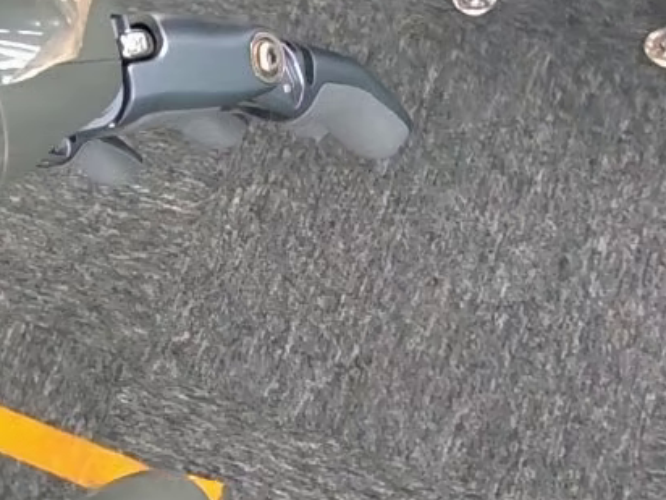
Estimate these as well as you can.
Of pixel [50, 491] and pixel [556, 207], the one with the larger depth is pixel [556, 207].
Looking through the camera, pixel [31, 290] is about 65.7 centimeters away.
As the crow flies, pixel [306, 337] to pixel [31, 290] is 27.6 centimeters.
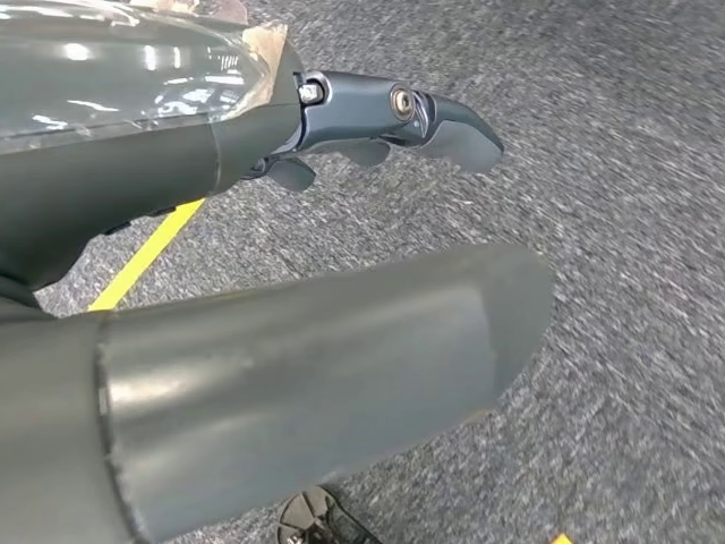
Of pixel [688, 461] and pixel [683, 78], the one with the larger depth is pixel [683, 78].
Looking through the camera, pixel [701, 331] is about 52.9 centimeters away.
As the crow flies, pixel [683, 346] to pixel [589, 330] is 9.9 centimeters.
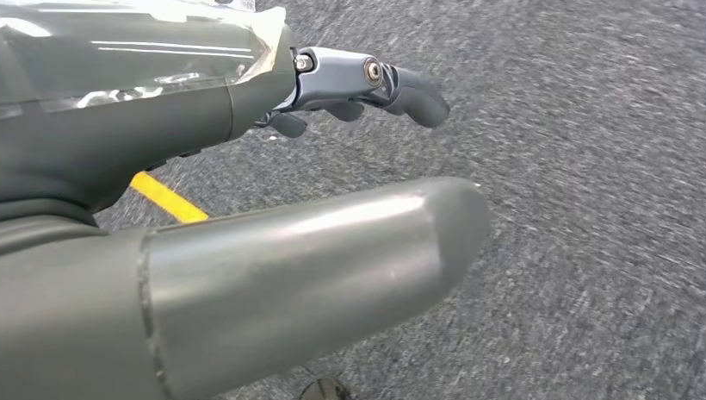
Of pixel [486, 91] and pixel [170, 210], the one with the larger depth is pixel [170, 210].
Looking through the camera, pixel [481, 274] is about 58.2 centimeters away.
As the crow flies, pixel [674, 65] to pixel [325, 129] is 57.4 centimeters.
